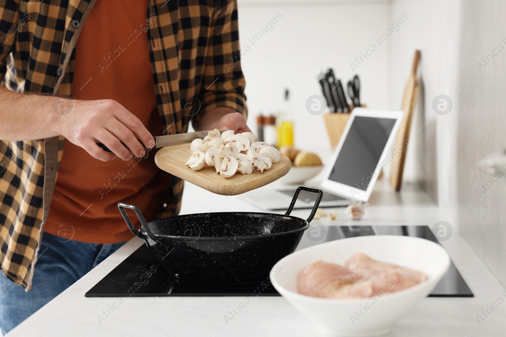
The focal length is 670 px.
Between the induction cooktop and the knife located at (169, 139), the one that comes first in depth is the induction cooktop.
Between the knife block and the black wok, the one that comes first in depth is the black wok.
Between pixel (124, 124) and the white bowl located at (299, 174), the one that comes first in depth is pixel (124, 124).
